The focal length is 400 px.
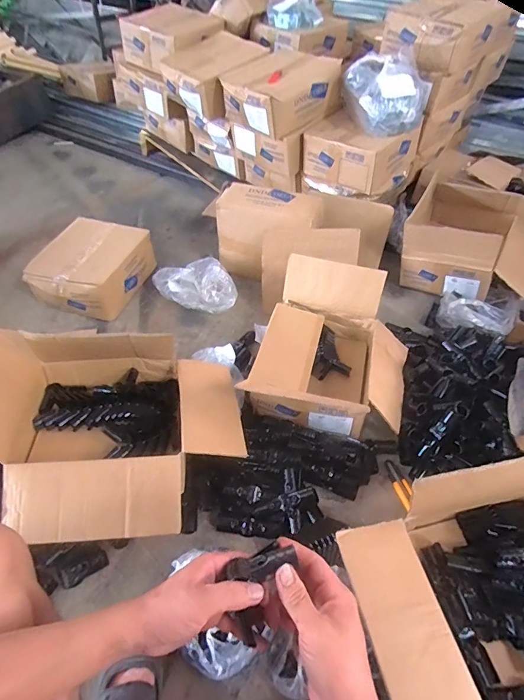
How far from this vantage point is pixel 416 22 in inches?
55.57

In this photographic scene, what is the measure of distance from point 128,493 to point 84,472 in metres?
0.083

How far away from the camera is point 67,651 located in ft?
1.167

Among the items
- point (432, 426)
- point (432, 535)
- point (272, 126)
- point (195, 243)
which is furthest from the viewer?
point (195, 243)

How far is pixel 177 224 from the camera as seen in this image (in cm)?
163.6

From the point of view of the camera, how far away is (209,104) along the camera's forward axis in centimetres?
147.0

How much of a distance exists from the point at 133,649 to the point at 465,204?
1514 millimetres

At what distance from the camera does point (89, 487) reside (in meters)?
0.699

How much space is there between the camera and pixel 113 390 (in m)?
0.934

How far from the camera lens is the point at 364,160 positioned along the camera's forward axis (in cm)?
124.5

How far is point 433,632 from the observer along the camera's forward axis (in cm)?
60.8

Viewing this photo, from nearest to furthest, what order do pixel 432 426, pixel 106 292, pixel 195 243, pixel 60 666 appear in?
pixel 60 666 → pixel 432 426 → pixel 106 292 → pixel 195 243

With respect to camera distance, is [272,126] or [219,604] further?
[272,126]

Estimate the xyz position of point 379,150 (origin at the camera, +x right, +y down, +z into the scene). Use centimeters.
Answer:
(36.7, -62.2, 125.0)

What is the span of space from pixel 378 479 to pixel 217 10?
2.049m

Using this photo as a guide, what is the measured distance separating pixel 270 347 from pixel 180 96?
1127 millimetres

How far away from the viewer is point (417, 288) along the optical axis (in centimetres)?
138.3

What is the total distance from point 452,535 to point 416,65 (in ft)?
4.786

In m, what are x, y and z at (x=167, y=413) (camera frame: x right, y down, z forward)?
(-0.214, 0.143, 0.910)

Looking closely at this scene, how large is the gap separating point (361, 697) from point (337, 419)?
0.590 meters

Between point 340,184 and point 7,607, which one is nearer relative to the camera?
point 7,607

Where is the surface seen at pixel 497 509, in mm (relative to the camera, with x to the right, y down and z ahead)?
(455, 307, 773)
